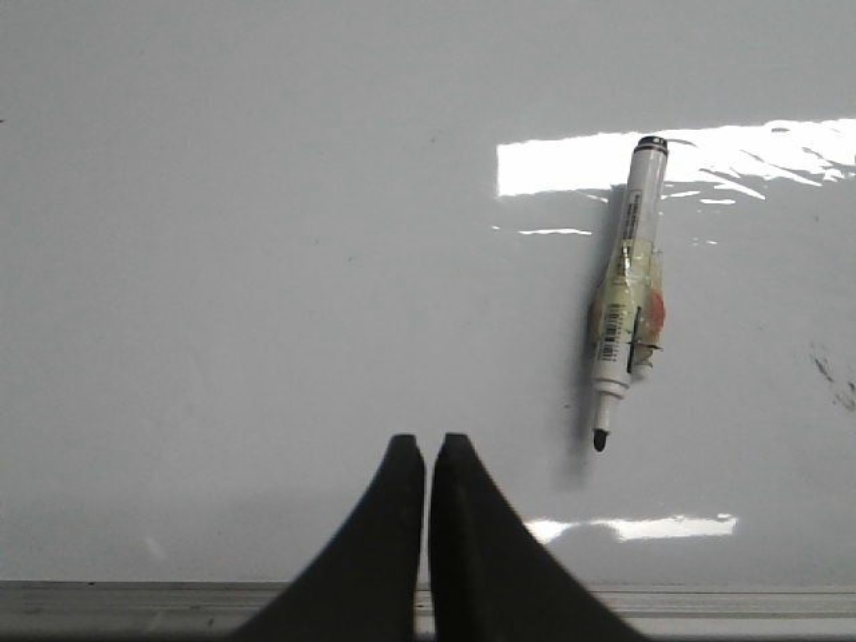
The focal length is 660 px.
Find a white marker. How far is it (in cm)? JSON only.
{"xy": [626, 294], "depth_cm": 26.0}
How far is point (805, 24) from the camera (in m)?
0.33
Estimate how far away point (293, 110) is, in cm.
31.7
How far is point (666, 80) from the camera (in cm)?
32.2
